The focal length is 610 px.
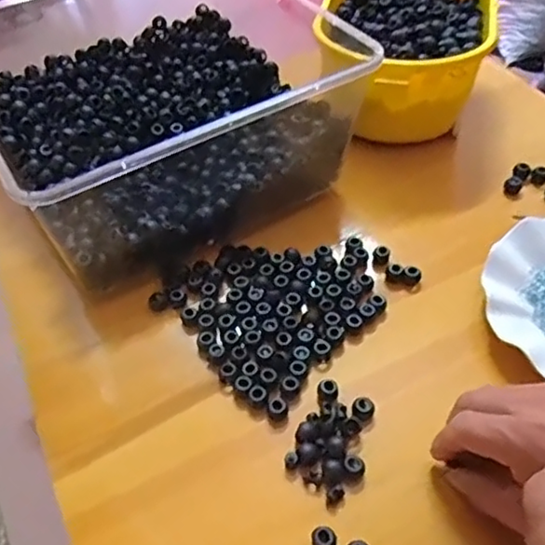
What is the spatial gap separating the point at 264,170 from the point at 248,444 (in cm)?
22.7

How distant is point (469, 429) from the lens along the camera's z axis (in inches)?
14.18

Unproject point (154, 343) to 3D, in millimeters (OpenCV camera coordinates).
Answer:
(-95, 57, 480)

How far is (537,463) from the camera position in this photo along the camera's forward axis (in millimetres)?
330

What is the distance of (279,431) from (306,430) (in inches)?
0.94

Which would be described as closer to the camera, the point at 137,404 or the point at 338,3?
the point at 137,404

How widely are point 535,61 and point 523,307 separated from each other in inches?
54.10

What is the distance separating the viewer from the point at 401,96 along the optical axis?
1.828 feet

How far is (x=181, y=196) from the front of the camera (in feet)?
1.75

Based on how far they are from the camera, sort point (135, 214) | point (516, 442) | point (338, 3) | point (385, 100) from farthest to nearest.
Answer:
point (338, 3), point (385, 100), point (135, 214), point (516, 442)

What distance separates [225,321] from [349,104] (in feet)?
0.76

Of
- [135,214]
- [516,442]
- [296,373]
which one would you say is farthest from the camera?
[135,214]

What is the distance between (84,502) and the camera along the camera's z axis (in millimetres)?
392

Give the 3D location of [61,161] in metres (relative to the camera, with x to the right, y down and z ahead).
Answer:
(-0.190, -0.100, 0.537)

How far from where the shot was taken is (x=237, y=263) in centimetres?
51.7

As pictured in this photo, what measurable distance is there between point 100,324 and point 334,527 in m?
0.25

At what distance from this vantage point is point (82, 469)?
40.8cm

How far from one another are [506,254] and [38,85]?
1.492 ft

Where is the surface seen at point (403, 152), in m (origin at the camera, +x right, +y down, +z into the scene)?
(0.133, -0.122, 0.626)

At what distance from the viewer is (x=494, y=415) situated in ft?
1.16

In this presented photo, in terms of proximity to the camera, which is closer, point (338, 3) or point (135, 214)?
point (135, 214)

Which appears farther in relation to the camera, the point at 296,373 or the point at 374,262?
the point at 374,262

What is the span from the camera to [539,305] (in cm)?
48.2
